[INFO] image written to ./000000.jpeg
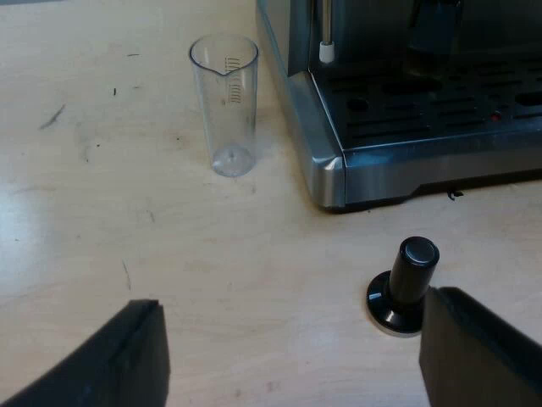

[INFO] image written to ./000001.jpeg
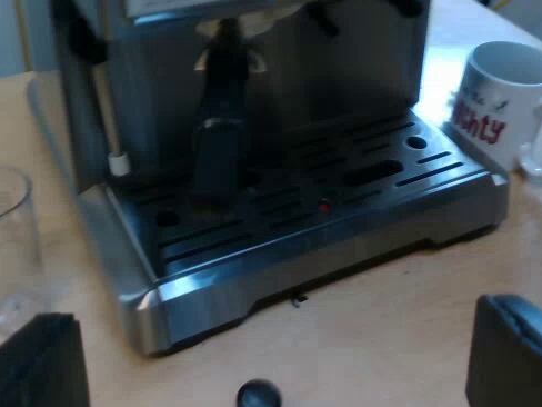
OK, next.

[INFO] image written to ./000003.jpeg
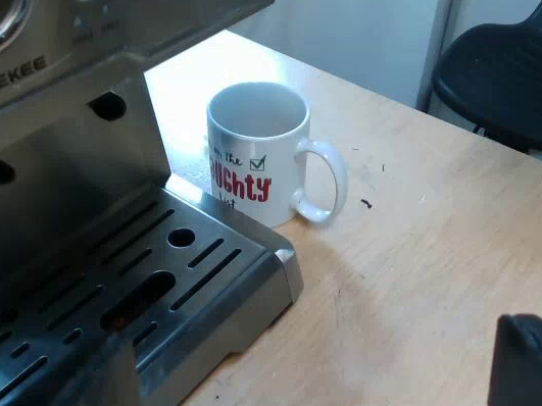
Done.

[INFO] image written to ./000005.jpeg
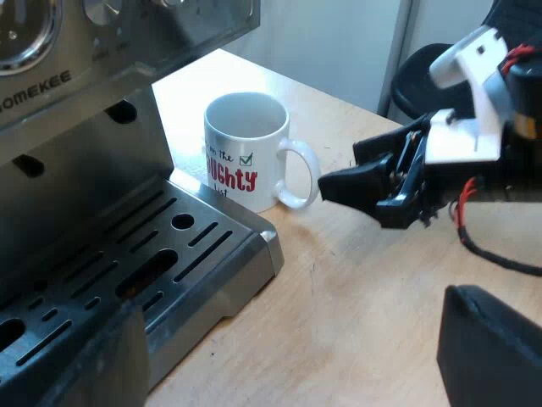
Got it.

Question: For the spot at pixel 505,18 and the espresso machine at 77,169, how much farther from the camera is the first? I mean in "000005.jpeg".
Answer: Roughly 74.7 centimeters.

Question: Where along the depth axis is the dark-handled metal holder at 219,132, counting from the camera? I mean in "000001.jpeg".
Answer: Roughly 32.2 centimeters.

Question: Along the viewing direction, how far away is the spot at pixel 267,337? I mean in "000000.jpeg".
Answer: Roughly 35.7 centimeters.

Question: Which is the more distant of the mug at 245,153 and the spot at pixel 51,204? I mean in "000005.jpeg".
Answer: The mug at 245,153.

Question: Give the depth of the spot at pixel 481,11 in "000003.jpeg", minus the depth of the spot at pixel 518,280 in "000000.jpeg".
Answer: 94.8 centimeters.

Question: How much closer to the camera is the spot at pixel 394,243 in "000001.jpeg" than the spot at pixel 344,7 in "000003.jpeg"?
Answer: 95.1 centimeters.

